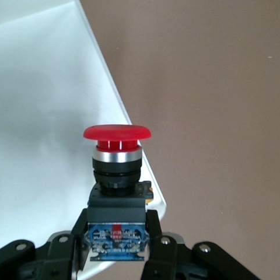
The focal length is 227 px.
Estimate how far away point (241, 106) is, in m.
0.439
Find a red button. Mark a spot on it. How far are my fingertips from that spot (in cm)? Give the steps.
Where the fingertips would meet: pixel (121, 223), depth ≈ 16.4 cm
Red button: pixel (117, 133), depth ≈ 13.6 cm
Ahead = object depth − fingertip depth = 13.6 − 16.4 = -2.8 cm
Right of the fingertips ≈ 0.0 cm
Down from the fingertips ≈ -6.4 cm
Distance = √(ahead² + right² + down²) = √((-2.8)² + 0.0² + (-6.4)²) = 7.0 cm
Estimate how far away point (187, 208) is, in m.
0.420
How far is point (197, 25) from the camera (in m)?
0.424
